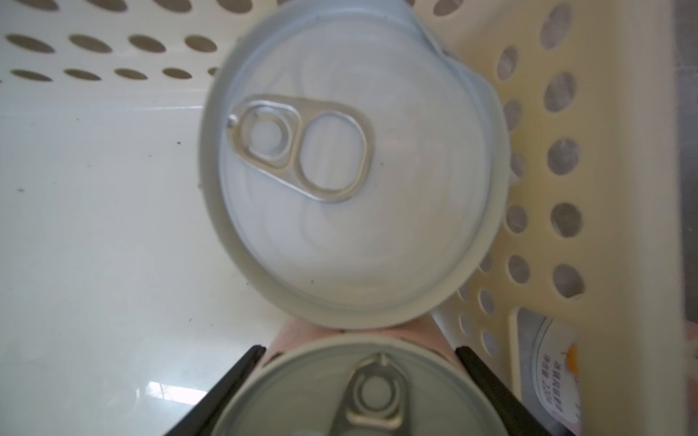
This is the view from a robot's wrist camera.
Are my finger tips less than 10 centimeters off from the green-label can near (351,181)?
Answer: yes
